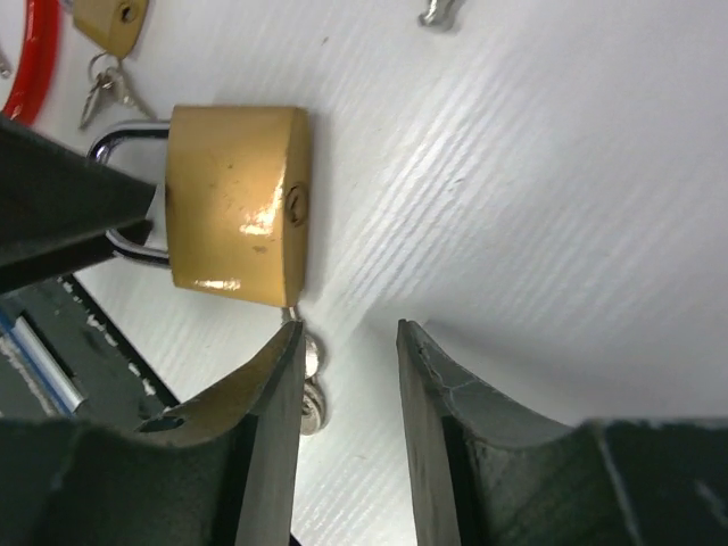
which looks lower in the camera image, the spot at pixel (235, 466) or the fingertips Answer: The spot at pixel (235, 466).
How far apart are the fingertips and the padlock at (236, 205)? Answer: 5.7 cm.
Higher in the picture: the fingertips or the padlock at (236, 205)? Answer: The padlock at (236, 205).
